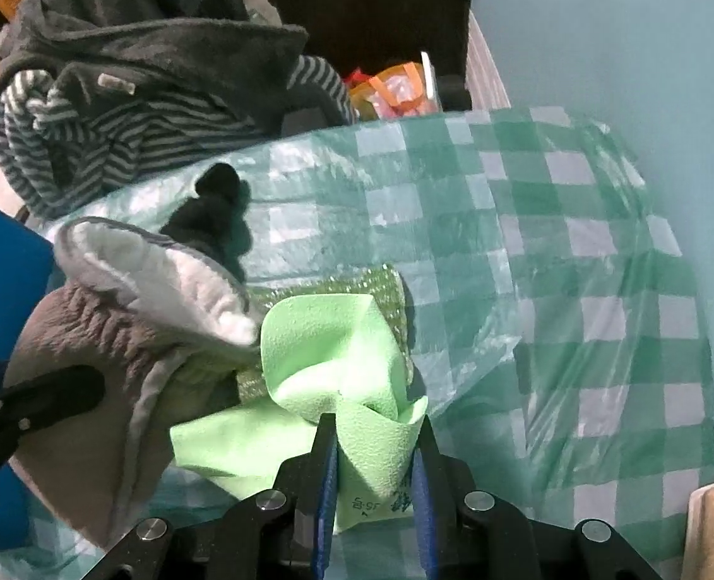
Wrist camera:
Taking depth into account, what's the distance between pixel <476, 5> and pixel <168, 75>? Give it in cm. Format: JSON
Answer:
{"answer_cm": 73.5}
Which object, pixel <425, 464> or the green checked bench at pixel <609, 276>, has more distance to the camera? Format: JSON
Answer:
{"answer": "green checked bench at pixel <609, 276>"}
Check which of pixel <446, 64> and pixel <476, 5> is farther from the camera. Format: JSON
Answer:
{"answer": "pixel <446, 64>"}
